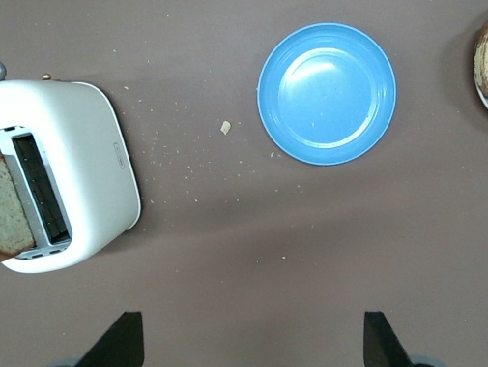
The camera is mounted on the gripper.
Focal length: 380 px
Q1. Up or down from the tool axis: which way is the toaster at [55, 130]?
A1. up

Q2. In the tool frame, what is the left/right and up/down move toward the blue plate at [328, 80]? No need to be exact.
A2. right by 8 centimetres, up by 17 centimetres

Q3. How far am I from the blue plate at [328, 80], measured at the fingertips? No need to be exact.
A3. 44 centimetres

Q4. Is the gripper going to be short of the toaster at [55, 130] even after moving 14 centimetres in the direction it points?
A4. yes

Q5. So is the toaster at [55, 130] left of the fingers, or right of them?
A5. left

